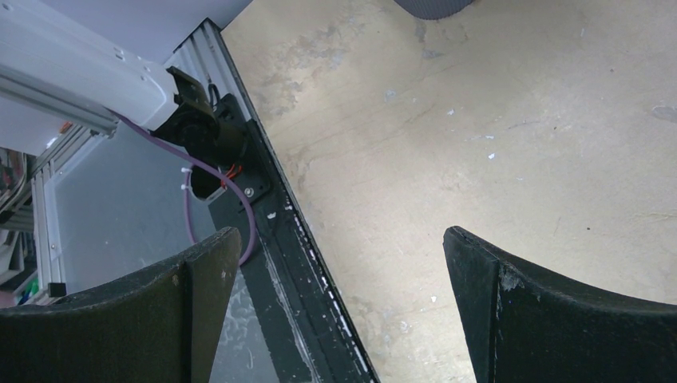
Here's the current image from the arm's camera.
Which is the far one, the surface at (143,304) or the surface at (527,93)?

surface at (527,93)

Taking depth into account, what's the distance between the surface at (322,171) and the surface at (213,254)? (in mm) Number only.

347

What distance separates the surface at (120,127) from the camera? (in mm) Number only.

696

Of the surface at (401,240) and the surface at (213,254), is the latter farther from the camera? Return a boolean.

False

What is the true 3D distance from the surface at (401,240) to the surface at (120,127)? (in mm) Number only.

632

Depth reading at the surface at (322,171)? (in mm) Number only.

462

